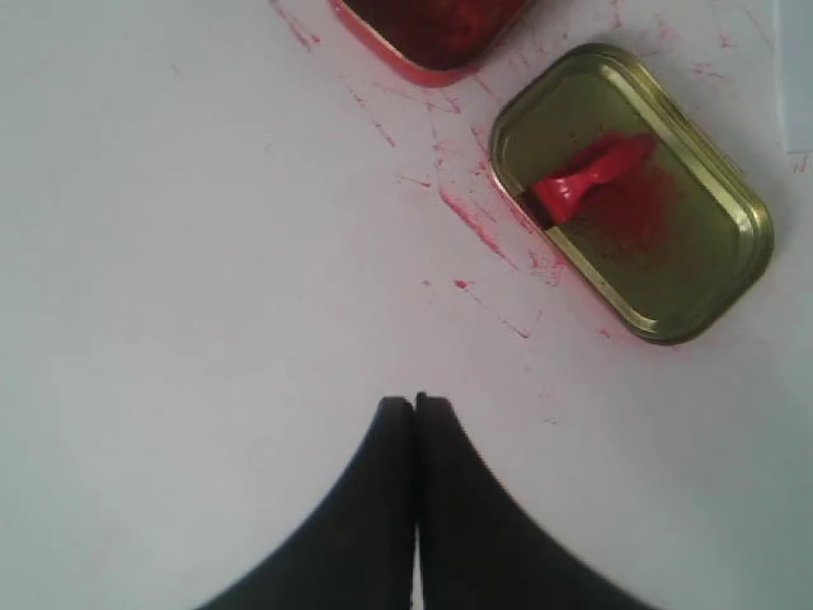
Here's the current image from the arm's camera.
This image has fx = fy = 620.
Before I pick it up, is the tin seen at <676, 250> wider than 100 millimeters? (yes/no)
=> no
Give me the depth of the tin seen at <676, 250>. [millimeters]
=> 289
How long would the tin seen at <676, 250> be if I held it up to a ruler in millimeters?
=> 136
